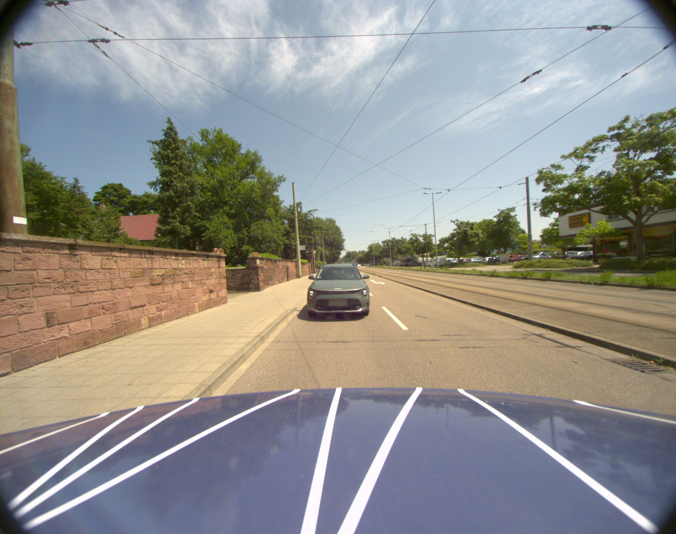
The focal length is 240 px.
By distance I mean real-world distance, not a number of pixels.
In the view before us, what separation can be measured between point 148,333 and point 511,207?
166 feet

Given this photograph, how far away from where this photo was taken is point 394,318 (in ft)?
23.6

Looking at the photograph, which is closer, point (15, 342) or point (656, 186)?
point (15, 342)

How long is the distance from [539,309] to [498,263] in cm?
4261

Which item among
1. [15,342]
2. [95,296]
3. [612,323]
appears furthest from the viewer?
[612,323]

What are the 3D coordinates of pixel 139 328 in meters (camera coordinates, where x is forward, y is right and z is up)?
(5.39, -4.54, -1.33)

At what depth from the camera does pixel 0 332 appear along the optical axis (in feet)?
10.5

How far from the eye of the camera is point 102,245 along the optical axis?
1980 cm

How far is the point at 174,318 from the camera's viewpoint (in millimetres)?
6511

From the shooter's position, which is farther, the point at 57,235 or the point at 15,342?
the point at 57,235

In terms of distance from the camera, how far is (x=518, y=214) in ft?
134

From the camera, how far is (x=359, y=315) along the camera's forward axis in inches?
246

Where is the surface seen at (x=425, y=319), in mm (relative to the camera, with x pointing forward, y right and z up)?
(6936, 2521, -1454)

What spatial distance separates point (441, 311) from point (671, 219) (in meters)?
28.7

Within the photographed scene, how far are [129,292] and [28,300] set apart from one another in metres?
1.68

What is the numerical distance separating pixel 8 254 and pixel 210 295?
5.05 meters

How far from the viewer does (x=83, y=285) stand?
4.28 meters

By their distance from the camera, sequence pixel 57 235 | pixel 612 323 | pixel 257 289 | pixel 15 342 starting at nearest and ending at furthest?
pixel 15 342, pixel 612 323, pixel 257 289, pixel 57 235

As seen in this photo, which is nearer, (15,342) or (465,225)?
(15,342)

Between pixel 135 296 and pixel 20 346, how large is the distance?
199cm

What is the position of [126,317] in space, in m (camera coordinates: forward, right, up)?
(5.07, -4.54, -1.02)

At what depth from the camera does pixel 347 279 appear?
866 centimetres

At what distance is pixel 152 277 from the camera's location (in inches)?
230
